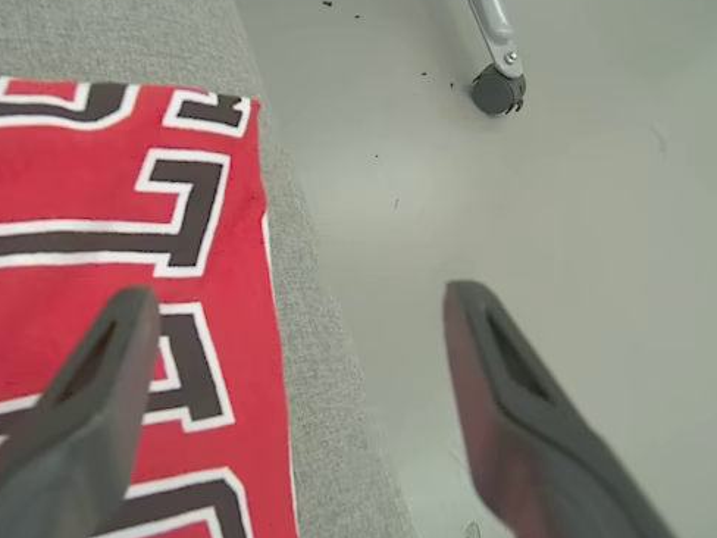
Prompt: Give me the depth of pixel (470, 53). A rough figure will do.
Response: It's roughly 39 in from the lens.

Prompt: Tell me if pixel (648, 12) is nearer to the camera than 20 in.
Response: No

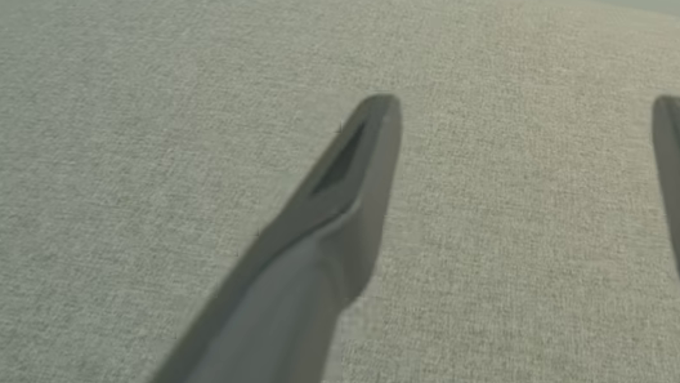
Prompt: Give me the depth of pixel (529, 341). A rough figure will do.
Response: It's roughly 9 in from the lens.

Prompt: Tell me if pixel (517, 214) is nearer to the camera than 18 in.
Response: Yes

